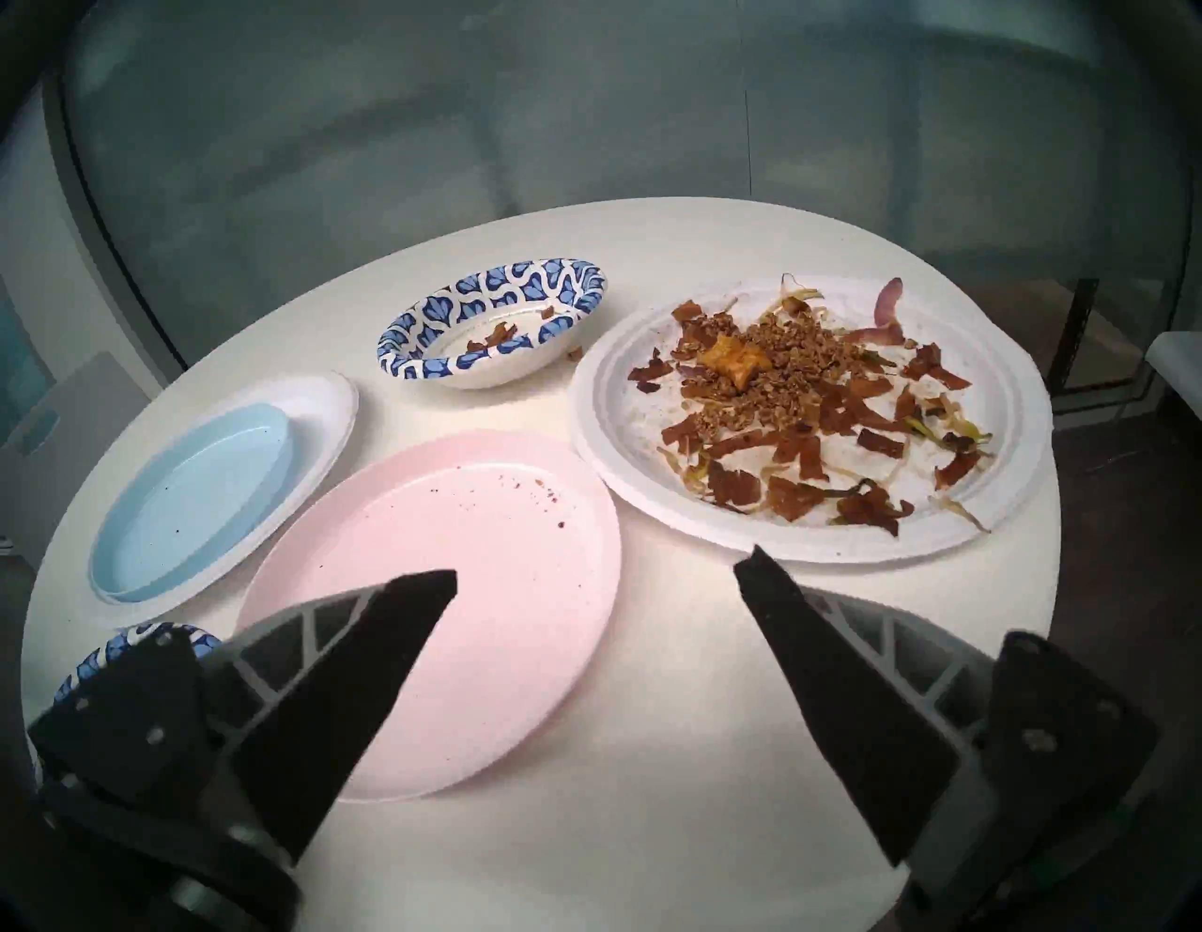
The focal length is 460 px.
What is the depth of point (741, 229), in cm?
48.1
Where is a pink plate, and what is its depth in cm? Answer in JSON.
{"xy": [507, 509], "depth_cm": 23.6}
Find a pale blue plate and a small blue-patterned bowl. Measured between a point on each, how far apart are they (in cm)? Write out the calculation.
Pale blue plate: pixel (214, 483), depth ≈ 31.0 cm
Small blue-patterned bowl: pixel (540, 299), depth ≈ 40.4 cm
Offset across the image ≈ 28.8 cm
Depth offset = 40.4 - 31.0 = 9.4 cm
Distance = √(offset across the image² + depth offset²) = √(28.8² + 9.4²) = 30.3 cm
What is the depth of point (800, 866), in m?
0.109
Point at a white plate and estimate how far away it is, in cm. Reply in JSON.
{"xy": [620, 422], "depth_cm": 26.4}
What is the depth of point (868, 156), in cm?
71.4
